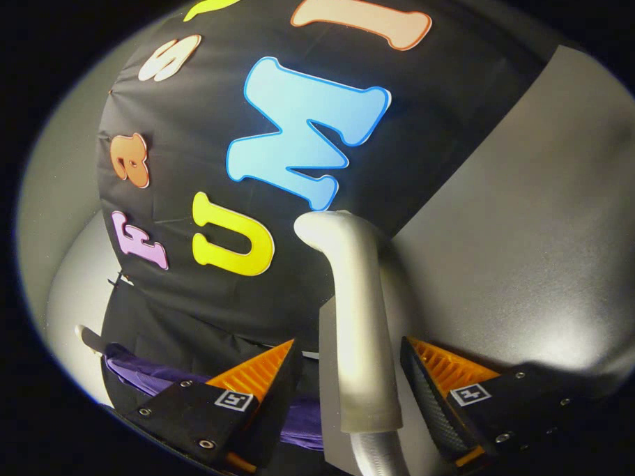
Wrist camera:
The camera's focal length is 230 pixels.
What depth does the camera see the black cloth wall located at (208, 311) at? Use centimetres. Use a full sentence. The distance between the lens and the black cloth wall located at (208, 311) is 95.6 centimetres.
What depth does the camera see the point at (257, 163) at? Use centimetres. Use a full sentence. The distance between the lens and the point at (257, 163) is 51.8 centimetres.
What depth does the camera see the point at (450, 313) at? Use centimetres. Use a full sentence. The distance between the lens and the point at (450, 313) is 12.8 centimetres.
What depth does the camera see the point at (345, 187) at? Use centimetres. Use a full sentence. The distance between the lens and the point at (345, 187) is 52.8 centimetres.
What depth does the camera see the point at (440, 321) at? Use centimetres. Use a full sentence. The distance between the lens and the point at (440, 321) is 13.4 centimetres.
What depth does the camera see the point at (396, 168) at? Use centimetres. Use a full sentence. The distance between the lens and the point at (396, 168) is 46.9 centimetres.
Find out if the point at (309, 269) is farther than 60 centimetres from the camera Yes.
